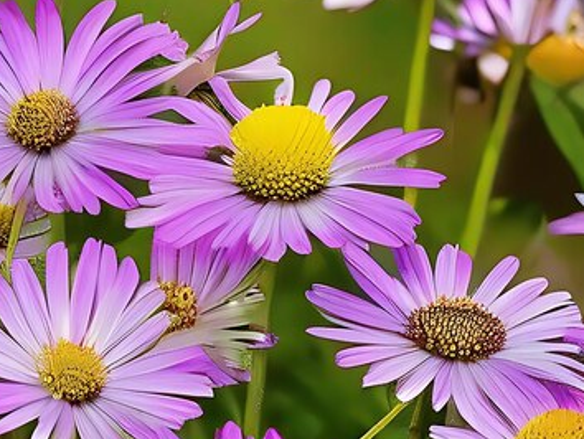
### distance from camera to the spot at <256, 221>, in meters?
It's about 0.282 meters away.

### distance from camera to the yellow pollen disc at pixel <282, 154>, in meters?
It's about 0.290 meters away.

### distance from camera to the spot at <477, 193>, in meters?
It's about 0.319 meters away.

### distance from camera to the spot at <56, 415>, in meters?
It's about 0.267 meters away.

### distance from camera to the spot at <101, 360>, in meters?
It's about 0.277 meters away.

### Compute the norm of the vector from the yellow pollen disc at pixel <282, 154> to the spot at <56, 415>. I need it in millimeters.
Around 47 millimeters, point to point.

